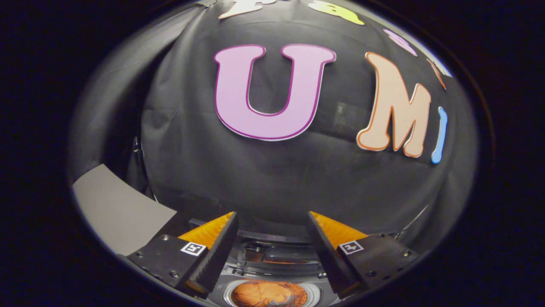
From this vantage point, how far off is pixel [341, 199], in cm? It's 40.7 cm away.
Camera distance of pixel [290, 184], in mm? It's about 410 mm away.
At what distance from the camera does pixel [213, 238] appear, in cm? Maybe 8.7 cm.
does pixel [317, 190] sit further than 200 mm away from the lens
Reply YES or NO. YES
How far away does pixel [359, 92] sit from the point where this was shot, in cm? Around 28.3 cm.
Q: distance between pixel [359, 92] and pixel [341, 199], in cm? roughly 37.9 cm
